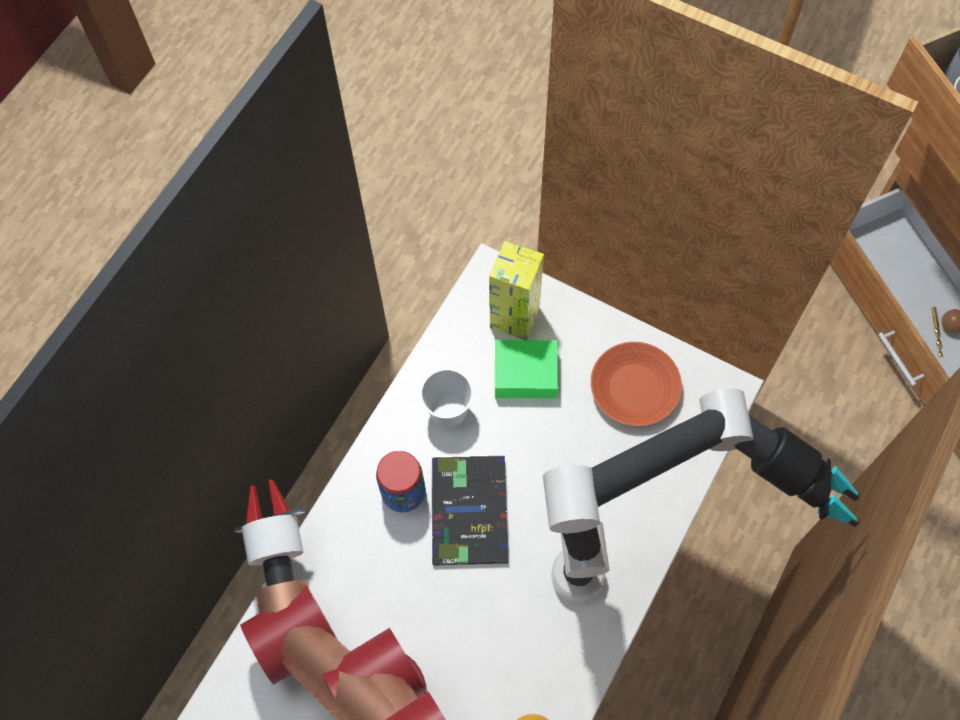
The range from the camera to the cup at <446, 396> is 1.9m.
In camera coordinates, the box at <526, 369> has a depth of 1.9m.
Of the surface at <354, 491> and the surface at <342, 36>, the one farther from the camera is the surface at <342, 36>.
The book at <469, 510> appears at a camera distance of 1.8m.
